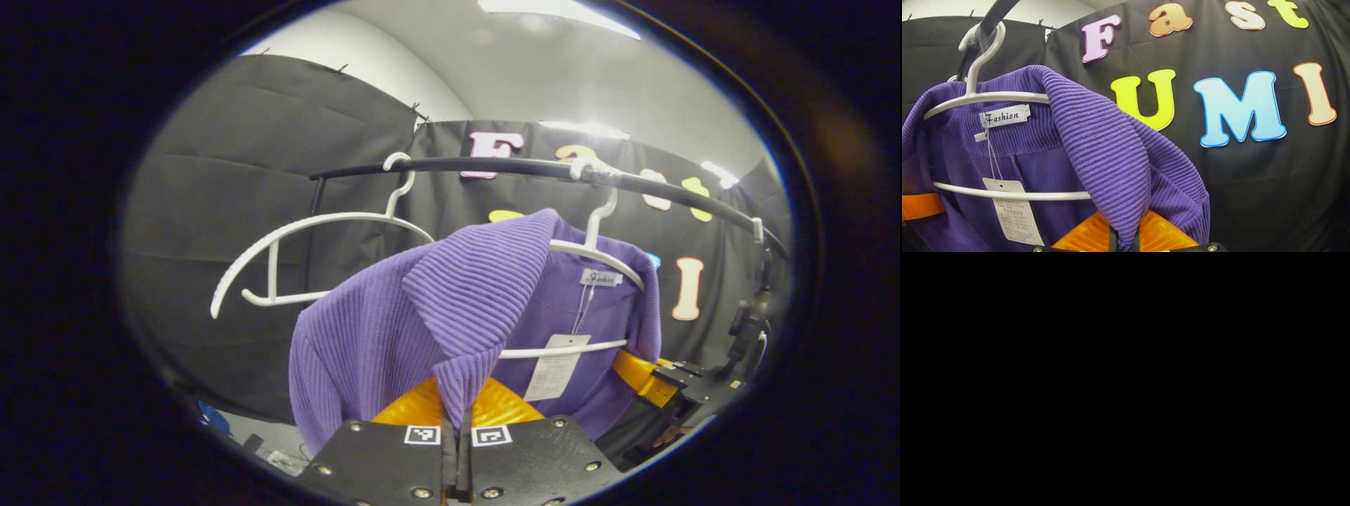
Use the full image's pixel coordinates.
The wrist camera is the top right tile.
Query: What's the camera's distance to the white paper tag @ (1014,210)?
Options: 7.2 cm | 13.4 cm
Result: 13.4 cm
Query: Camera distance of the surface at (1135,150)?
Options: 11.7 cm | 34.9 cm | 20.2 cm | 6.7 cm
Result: 11.7 cm
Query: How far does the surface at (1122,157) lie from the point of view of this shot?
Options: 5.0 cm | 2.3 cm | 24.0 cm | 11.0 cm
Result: 11.0 cm
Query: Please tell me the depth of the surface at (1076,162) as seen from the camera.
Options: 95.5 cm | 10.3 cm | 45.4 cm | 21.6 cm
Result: 10.3 cm
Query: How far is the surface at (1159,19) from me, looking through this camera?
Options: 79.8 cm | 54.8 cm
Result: 79.8 cm
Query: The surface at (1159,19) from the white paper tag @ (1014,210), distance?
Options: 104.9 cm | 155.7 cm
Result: 104.9 cm
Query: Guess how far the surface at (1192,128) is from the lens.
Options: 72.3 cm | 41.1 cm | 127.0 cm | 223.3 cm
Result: 72.3 cm
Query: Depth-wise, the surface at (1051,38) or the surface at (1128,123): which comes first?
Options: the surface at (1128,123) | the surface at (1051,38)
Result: the surface at (1128,123)
